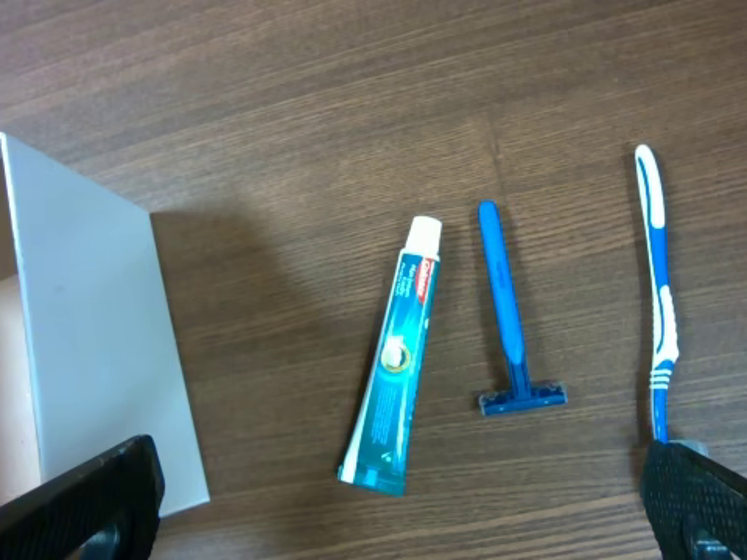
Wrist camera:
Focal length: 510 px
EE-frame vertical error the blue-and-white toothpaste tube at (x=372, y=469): 123 millimeters down
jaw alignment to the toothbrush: 123 millimeters right / 9 millimeters up
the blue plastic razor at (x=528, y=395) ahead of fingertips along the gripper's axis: 130 millimeters
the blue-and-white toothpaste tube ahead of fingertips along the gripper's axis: 121 millimeters
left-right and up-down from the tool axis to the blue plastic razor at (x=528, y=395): 55 millimeters right / 84 millimeters down
